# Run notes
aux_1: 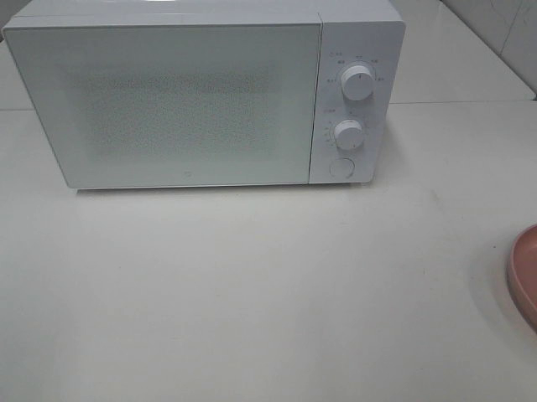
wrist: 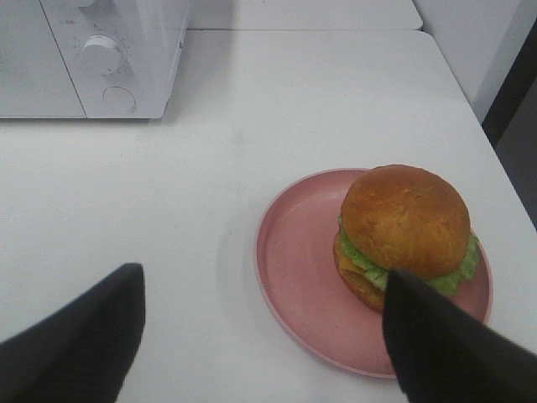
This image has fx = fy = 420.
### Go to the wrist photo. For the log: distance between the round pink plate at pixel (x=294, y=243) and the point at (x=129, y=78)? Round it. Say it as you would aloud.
Twenty-six centimetres

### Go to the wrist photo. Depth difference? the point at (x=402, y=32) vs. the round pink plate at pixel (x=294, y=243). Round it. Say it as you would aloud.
Twenty-seven centimetres

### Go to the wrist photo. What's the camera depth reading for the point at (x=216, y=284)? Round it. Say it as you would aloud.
Thirty-eight centimetres

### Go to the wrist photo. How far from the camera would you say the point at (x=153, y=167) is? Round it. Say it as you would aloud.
Forty-eight centimetres

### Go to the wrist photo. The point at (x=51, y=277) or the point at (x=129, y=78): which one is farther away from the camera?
The point at (x=129, y=78)

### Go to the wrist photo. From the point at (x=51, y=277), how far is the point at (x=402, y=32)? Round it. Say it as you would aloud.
Sixty centimetres

